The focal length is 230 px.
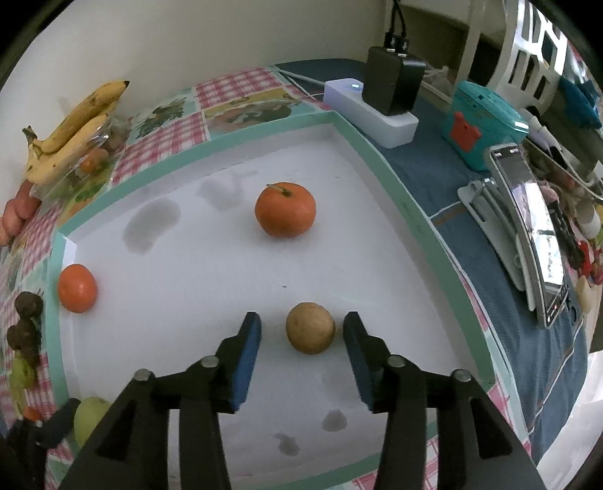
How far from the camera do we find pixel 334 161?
0.581 ft

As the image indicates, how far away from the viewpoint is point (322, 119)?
0.17 meters

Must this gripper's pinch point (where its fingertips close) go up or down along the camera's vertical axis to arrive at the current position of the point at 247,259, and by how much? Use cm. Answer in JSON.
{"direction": "up", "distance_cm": 3.6}

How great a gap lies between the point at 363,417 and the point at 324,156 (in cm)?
19.1

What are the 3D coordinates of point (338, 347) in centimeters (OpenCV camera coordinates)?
(2.2, 4.9, 12.2)

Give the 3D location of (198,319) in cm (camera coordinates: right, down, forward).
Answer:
(-6.3, 3.7, 12.9)

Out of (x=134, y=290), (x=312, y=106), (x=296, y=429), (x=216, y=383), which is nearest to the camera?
(x=216, y=383)

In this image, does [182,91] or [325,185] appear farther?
[182,91]

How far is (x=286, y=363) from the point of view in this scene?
11.9cm

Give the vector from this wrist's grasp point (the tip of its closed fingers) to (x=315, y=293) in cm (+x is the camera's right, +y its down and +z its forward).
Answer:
(0.8, -1.6, 0.5)

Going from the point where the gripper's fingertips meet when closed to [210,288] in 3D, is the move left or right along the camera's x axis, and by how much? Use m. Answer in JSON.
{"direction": "left", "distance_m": 0.057}

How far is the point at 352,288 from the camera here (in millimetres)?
135

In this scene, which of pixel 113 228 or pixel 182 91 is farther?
pixel 182 91

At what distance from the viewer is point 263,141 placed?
0.17 meters

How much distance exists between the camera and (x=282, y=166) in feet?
0.58

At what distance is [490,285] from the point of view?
0.13m

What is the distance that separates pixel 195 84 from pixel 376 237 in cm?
40.0

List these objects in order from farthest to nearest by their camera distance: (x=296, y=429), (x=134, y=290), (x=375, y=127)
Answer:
1. (x=375, y=127)
2. (x=134, y=290)
3. (x=296, y=429)

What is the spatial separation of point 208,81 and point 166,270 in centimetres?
35.1

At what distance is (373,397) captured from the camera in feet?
0.20

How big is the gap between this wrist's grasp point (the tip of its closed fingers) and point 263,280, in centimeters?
3.4

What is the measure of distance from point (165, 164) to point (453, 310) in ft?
0.76

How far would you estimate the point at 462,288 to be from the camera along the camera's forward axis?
105mm

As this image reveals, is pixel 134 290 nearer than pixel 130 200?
Yes

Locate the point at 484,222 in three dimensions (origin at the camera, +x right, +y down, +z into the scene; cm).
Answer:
(16.4, -3.3, 15.7)

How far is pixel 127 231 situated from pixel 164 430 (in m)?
0.17

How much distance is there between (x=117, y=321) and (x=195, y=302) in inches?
2.82
